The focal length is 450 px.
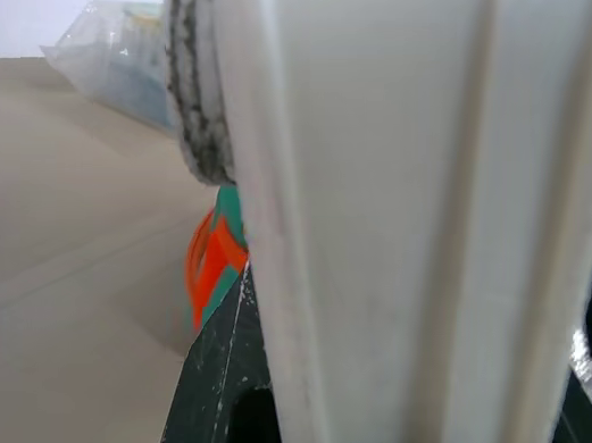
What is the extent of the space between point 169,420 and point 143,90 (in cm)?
54.5

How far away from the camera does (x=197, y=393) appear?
62 millimetres

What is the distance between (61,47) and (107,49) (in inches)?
2.07

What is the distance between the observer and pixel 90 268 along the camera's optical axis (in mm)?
329

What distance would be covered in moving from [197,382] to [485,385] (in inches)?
1.56

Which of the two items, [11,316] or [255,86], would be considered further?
[11,316]

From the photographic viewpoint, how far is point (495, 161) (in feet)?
0.175

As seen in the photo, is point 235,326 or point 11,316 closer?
point 235,326

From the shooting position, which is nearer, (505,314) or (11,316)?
(505,314)

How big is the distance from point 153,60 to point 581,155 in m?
0.550

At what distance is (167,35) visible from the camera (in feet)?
0.190

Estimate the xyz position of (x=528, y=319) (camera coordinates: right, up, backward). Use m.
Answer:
(0.031, -0.013, -0.058)

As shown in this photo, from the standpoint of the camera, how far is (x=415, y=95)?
0.053 m

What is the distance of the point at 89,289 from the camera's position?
1.027 ft

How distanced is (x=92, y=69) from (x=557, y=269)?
0.587m

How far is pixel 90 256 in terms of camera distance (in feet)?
1.117

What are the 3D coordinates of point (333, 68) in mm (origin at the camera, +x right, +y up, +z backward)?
(4, 18, -52)

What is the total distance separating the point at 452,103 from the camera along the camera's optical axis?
5.2 centimetres

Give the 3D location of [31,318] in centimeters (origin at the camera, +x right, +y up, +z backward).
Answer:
(-16.3, -6.0, -28.0)

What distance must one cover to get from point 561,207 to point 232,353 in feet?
0.159

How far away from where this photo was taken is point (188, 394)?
6.2 centimetres
